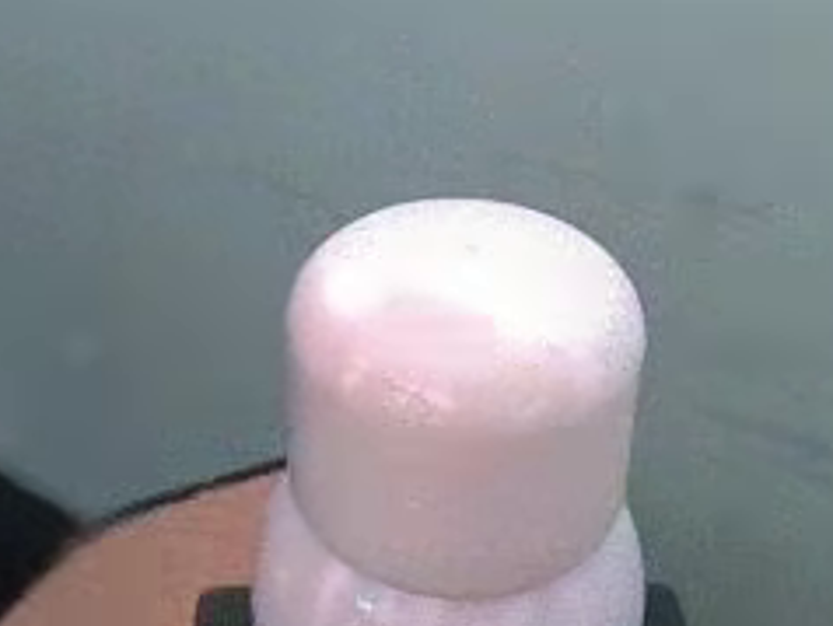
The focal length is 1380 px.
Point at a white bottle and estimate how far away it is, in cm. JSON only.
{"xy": [446, 568], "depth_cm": 12.2}
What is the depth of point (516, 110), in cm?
42.1
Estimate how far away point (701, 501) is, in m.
0.402
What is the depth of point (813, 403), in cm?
37.3
